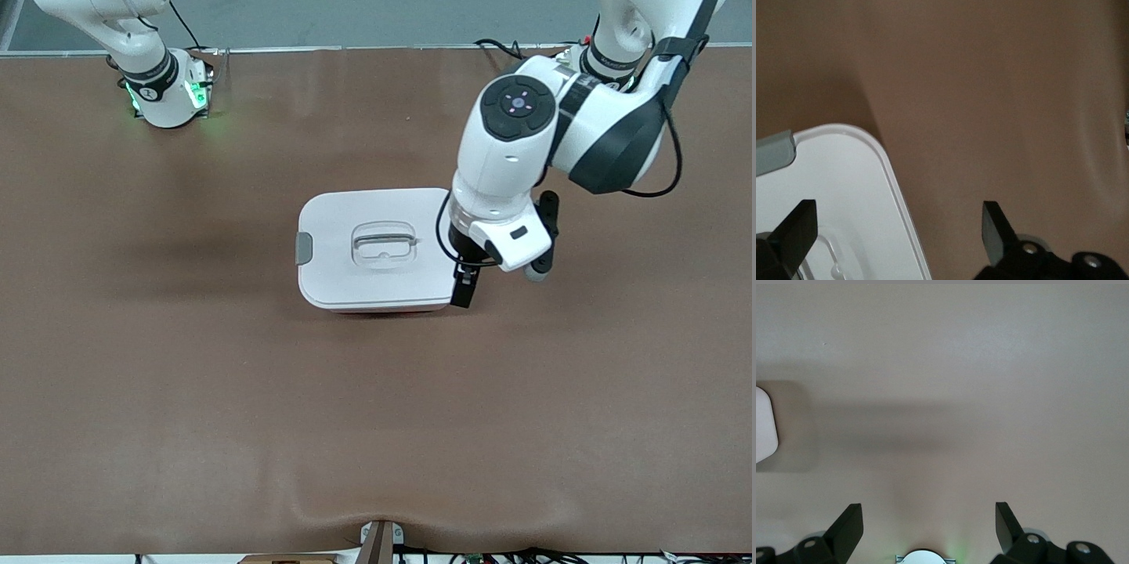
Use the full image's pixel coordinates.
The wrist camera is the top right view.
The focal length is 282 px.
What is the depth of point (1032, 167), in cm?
48.8
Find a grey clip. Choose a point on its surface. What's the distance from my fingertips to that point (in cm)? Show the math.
Where the fingertips would meet: at (899, 216), depth ≈ 16.4 cm
Grey clip: at (762, 154), depth ≈ 28.6 cm
Ahead = object depth - fingertip depth = 28.6 - 16.4 = 12.2 cm
Right of the fingertips ≈ -14.8 cm
Down from the fingertips ≈ -1.7 cm
Straight-line distance = sqrt(ahead^2 + right^2 + down^2) = sqrt(12.2^2 + (-14.8)^2 + (-1.7)^2) = 19.3 cm
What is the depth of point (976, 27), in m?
0.45
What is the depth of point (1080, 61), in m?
0.47
